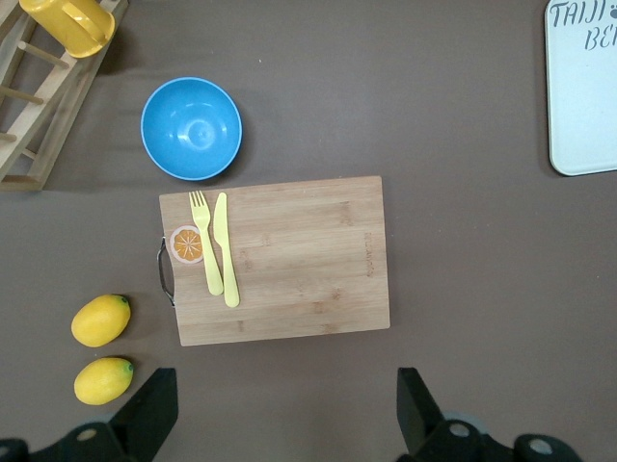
How far from the camera would you say the pale yellow knife near (222, 233) is (millimetres)?
=> 553
left/right distance from the fingertips to the orange near (185, 240)
(Unit: millimetres) Use signs: + is right.
=> -177
How long is a straight line from the fingertips to the cutting board near (307, 240) (millimetres)?
=> 401
If the end effector should aim straight at the pale yellow knife near (222, 233), what in-plane move is needed (millimetres)? Positive means right and up.
=> -123, 30
Forward gap along the tool axis between gripper tips and the orange near (185, 240) (millimetres)?
=> 391
